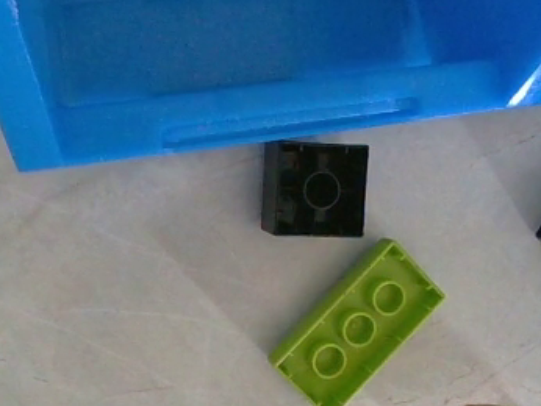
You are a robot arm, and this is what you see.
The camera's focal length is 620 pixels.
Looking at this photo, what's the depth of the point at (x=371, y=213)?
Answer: Maybe 24.0 centimetres.
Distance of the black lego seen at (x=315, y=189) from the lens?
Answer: Its depth is about 21.0 centimetres.
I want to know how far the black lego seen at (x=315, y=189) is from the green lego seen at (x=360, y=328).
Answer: I get 5.9 centimetres.
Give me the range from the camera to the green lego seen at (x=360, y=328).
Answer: Looks like 23.2 centimetres.
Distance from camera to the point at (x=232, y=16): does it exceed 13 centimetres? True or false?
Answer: true
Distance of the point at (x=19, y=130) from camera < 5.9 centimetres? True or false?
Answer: false
